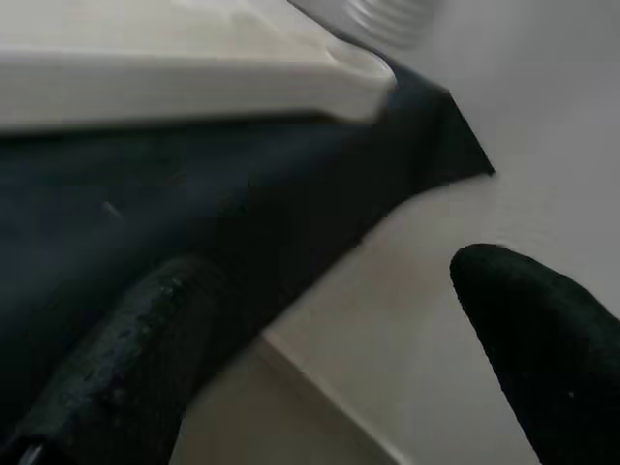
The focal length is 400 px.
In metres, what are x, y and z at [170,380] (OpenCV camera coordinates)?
(-0.026, 0.027, 0.071)

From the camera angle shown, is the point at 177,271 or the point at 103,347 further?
the point at 177,271

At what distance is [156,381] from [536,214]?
0.478 meters

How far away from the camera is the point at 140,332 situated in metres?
0.065

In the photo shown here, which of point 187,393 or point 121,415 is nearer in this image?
point 121,415

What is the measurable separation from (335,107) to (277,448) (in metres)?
0.792

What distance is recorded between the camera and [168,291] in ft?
0.247

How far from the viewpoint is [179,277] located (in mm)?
80

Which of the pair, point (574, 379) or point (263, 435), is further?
point (263, 435)

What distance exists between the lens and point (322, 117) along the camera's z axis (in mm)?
251

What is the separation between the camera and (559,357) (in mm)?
67

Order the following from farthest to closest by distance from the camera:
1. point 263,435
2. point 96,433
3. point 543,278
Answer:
point 263,435 → point 543,278 → point 96,433

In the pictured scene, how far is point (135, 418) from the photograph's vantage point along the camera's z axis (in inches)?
2.41

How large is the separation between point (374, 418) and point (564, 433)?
2.697 ft

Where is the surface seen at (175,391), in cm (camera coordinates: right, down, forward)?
(-2.6, 3.0, 7.4)

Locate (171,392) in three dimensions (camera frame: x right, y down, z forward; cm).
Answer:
(-2.6, 2.9, 7.2)

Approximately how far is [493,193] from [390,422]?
535 millimetres

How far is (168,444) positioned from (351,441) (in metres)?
0.899

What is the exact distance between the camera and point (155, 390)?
66 mm

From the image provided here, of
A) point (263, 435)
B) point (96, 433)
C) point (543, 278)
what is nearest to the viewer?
point (96, 433)

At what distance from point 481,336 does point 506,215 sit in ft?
1.399

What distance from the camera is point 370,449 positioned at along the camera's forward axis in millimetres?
836

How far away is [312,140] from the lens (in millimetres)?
233
